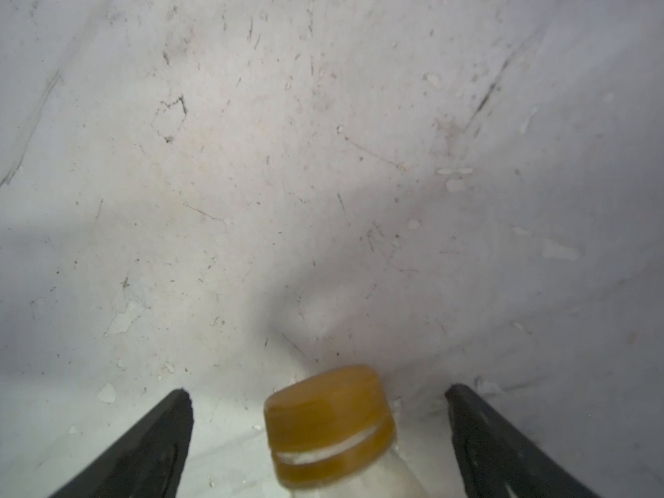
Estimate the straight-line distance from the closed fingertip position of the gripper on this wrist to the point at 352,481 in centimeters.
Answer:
4.6

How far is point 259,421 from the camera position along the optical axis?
12.8 centimetres

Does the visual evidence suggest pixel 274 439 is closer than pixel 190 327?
Yes

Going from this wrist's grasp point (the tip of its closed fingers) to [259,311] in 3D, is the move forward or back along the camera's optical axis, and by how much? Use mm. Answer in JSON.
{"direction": "forward", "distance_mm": 31}

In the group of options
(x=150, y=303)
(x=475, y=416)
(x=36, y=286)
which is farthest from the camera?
(x=36, y=286)

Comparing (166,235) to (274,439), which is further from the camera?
(166,235)

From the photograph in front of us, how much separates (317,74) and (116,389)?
194 millimetres

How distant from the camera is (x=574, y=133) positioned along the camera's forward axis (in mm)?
88

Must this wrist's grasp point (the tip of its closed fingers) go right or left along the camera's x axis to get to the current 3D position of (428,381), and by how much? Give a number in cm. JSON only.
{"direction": "right", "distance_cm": 4.1}

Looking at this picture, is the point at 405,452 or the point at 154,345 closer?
the point at 405,452

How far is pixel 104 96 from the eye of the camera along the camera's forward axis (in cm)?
15.7

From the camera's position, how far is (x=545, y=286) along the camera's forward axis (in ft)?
0.30

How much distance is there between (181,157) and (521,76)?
14.5cm

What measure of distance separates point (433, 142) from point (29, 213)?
0.27 m

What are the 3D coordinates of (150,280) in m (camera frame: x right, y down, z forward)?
(-0.099, 0.016, 0.148)

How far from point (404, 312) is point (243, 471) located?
0.344ft

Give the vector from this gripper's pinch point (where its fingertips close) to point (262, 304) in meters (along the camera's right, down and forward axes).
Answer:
(-0.025, -0.025, 0.030)

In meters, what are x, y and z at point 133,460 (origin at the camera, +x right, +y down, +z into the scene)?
(-0.048, 0.048, 0.067)

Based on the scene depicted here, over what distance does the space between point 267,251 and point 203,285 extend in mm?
40

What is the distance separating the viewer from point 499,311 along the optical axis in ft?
0.32

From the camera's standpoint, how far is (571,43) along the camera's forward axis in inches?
3.45

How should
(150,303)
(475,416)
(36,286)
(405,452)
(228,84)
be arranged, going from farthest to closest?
1. (36,286)
2. (150,303)
3. (228,84)
4. (405,452)
5. (475,416)

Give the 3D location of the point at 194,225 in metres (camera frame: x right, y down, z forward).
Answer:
(-0.069, -0.011, 0.137)

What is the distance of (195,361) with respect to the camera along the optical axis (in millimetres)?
139

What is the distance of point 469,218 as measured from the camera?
0.322 ft

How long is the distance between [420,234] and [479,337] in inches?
1.49

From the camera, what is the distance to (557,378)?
0.09 meters
